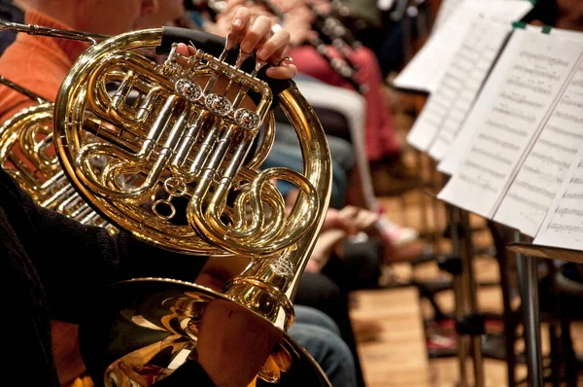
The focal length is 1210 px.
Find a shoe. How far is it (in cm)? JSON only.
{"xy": [393, 178], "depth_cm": 406.0}
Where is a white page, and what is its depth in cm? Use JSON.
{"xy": [469, 90], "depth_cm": 222.5}
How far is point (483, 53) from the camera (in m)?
2.240
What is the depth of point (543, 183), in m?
1.942
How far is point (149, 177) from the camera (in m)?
1.780
